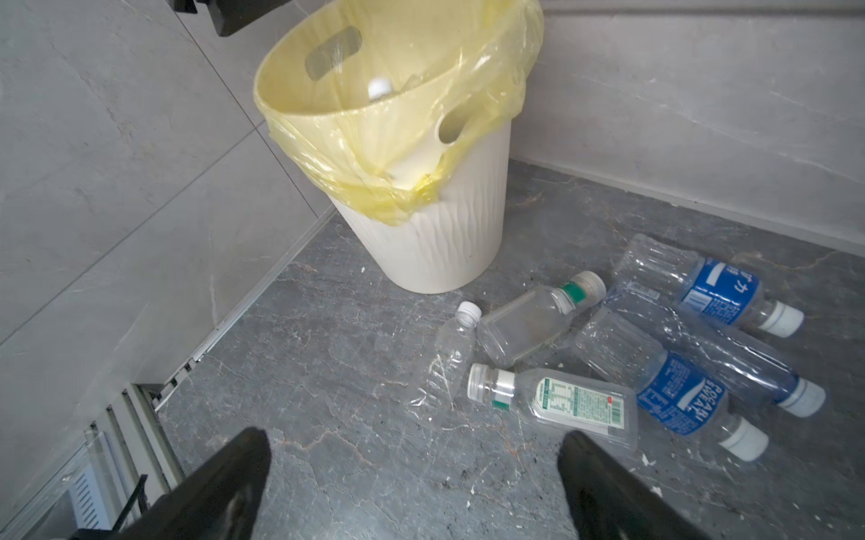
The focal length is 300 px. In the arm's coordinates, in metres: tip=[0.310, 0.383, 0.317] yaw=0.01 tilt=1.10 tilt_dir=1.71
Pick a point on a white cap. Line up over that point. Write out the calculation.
White cap: at (746, 443)
Going straight down, the gripper lands at: (475, 481)
Offset right in the picture ~ 0.242 m
Offset up in the picture ~ 0.022 m
Picture right, in the arm's axes = (cos(yaw), sin(yaw)) = (cos(0.01), sin(0.01)) = (1.000, 0.010)
Picture up, in the arm's axes = (-sin(yaw), cos(yaw)) = (-0.010, 1.000)
Move = offset right * picture right + offset up * picture up = 0.242 * (1.000, 0.010) + 0.022 * (-0.010, 1.000) = (0.242, 0.024) m
New position = tip + move = (0.310, 0.383) + (0.242, 0.024) = (0.552, 0.407) m
Length of the move = sqrt(0.242**2 + 0.024**2) = 0.243 m
Lined up before moving (within 0.02 m)? 0.243 >= 0.02, so no
